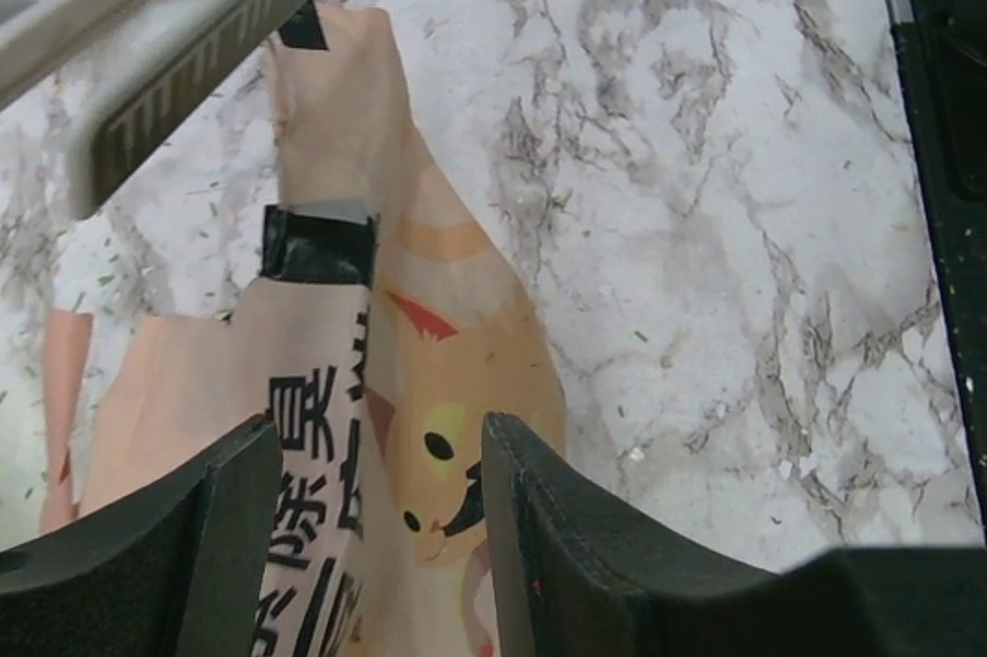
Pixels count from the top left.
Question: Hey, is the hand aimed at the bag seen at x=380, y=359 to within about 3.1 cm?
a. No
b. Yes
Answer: a.

